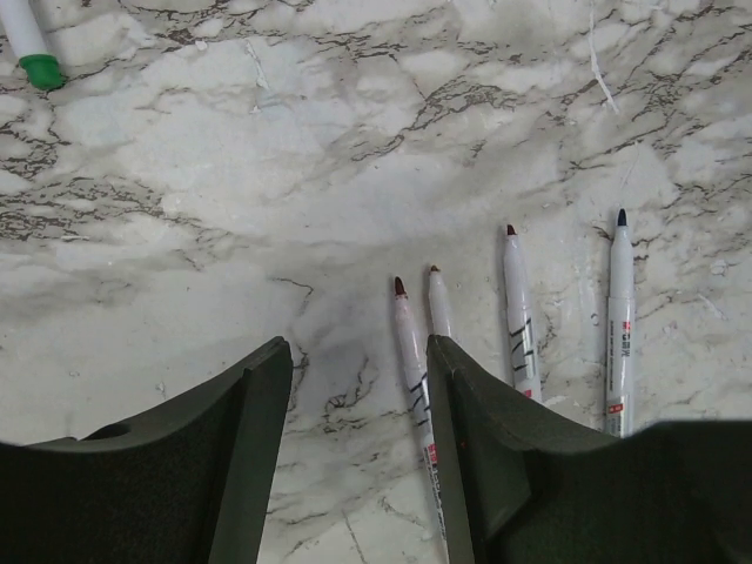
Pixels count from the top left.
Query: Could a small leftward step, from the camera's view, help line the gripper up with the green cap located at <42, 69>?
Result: yes
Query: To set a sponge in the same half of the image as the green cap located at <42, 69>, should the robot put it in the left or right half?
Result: left
